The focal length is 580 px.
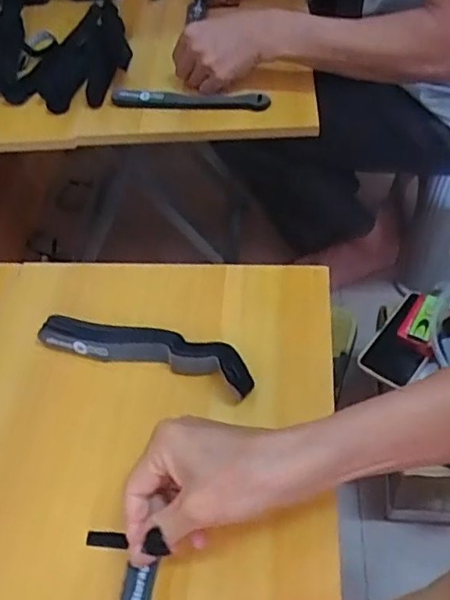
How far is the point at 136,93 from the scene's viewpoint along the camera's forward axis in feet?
2.35

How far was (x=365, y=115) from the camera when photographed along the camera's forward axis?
0.78 meters

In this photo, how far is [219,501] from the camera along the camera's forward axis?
321 millimetres

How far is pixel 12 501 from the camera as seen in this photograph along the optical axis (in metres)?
0.43

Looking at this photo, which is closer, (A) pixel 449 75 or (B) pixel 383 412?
(B) pixel 383 412

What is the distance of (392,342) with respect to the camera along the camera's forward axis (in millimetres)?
824

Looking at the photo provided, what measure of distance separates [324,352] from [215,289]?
11.5 cm

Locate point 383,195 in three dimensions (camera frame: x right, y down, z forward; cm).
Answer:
(30.7, -20.2, 110.8)

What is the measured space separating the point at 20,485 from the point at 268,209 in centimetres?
75.5

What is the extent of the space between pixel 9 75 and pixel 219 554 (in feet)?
2.17

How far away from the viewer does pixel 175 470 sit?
339 millimetres

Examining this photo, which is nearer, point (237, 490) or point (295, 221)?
point (237, 490)

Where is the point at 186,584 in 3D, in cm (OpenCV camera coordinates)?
(-2.4, 17.8, 37.1)

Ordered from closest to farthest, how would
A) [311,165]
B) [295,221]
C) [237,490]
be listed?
[237,490] < [311,165] < [295,221]

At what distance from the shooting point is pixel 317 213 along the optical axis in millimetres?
1075

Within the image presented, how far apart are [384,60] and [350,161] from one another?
27.7 cm

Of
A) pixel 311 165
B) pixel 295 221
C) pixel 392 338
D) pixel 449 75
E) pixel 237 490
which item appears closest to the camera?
pixel 237 490

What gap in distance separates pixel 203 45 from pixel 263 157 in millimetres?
291

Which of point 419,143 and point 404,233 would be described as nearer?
point 419,143

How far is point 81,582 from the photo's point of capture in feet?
1.34

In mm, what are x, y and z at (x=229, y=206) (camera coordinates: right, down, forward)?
(10, -214, 1311)

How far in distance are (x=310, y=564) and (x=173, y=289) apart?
262 mm

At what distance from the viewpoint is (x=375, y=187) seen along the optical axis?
1.09 metres
